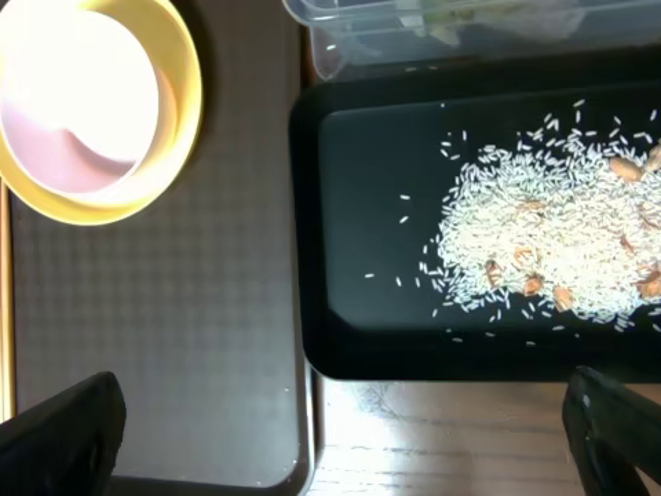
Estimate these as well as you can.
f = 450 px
Horizontally speaking, is the yellow plate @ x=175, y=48 right of the tool tip?
No.
offset fingertips→the black tray @ x=371, y=126, gripper frame, all three axes
Right by 0.023 metres; up by 0.019 metres; forward by 0.240 metres.
Let me know the depth of the yellow plate.
0.313 metres.
As seen by the hand camera, should the hand move up or down to line up on the yellow plate?
Up.
